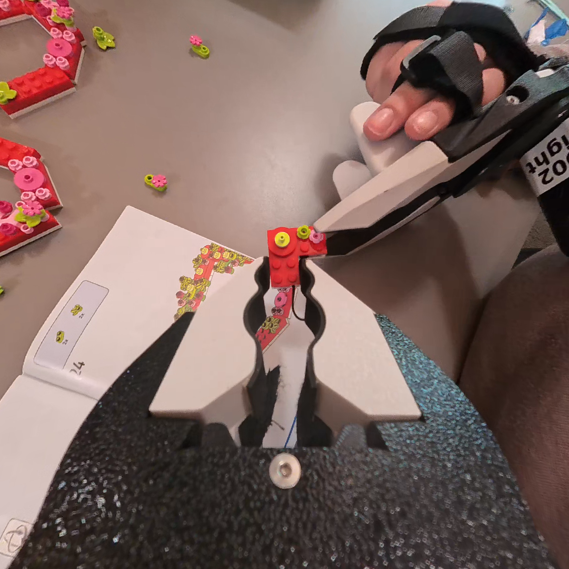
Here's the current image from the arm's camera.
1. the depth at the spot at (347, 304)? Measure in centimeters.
It's roughly 10.0cm from the lens.
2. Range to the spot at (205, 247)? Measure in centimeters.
It's 19.4cm away.
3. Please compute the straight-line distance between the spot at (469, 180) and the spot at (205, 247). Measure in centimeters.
18.2cm
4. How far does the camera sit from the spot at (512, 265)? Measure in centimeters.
It's 24.9cm away.
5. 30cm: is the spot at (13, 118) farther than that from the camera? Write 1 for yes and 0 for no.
0
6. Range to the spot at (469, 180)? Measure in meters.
0.169m, roughly.
